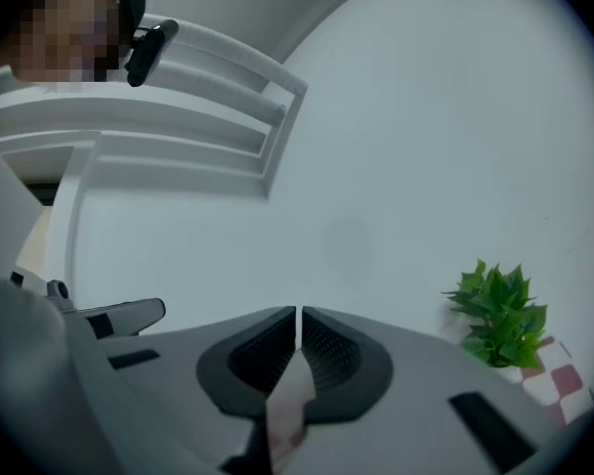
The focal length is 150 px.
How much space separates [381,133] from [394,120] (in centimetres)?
6.4

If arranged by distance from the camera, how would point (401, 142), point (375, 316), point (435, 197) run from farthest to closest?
1. point (375, 316)
2. point (401, 142)
3. point (435, 197)

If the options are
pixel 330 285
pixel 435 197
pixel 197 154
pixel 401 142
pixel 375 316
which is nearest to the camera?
pixel 435 197

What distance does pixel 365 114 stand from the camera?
1.448 feet

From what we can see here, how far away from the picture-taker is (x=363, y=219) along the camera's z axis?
1.630 ft

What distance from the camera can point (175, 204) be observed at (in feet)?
1.953

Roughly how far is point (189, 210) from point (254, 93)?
28.33 inches

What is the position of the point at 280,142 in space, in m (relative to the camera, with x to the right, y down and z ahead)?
(-0.100, -0.565, 0.822)

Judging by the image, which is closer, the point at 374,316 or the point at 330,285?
the point at 374,316

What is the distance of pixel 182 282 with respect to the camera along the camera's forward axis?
20.85 inches

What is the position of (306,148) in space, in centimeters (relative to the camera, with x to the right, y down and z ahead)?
(4.8, -42.3, 66.9)

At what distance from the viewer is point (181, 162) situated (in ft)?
2.152

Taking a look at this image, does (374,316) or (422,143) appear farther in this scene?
(374,316)

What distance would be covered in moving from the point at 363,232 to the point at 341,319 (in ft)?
1.528

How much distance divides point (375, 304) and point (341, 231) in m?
0.283

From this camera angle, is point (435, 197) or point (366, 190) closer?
point (435, 197)

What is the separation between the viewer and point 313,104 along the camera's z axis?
61.3cm

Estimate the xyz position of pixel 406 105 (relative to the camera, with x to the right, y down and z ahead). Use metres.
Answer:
(0.353, -0.415, 0.333)

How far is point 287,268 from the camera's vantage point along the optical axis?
81.0 cm

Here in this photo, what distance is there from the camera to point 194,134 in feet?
2.346

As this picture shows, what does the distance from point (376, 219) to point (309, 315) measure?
1.505 ft

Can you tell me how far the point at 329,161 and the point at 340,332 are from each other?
637 millimetres

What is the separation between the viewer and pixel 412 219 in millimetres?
381
